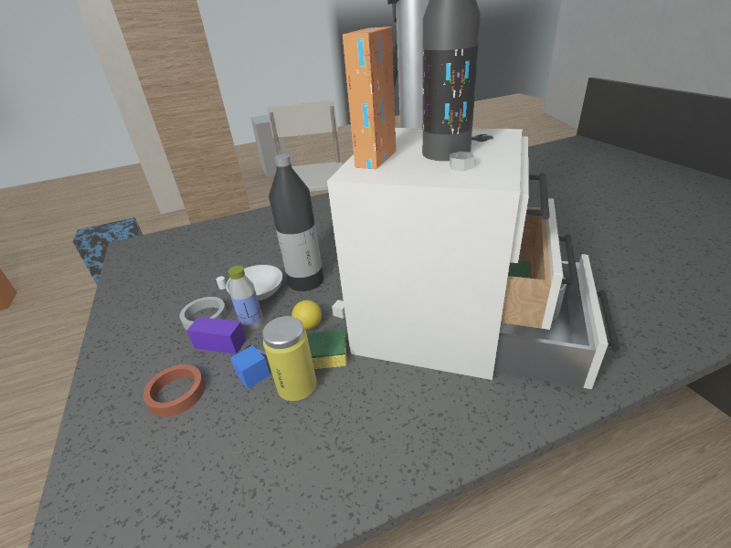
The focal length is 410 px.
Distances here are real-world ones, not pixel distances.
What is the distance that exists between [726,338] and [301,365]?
773 mm

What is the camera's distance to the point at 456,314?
650mm

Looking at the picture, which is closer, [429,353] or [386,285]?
[386,285]

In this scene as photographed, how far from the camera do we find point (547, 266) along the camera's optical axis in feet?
2.028

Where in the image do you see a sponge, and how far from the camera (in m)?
(328, 349), 0.748 m

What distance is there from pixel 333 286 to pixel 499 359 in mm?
432

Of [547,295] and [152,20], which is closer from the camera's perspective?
[547,295]

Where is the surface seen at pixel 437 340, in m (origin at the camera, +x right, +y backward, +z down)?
(0.123, -0.694, 0.113)

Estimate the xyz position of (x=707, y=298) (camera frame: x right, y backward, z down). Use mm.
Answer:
(707, -838, 50)

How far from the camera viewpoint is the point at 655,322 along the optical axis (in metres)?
0.791

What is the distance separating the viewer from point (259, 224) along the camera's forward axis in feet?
4.199

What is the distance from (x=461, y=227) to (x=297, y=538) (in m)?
0.463

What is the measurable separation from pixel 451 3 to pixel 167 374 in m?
0.750

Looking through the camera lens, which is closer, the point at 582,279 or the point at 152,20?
the point at 582,279

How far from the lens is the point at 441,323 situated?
67.0 cm

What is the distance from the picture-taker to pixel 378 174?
594 millimetres

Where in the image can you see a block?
(217, 335)

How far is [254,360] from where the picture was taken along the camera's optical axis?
72.6 cm

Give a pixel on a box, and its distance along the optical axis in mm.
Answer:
(371, 95), 553 mm

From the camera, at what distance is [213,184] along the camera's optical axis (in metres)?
2.265

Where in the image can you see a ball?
(307, 313)
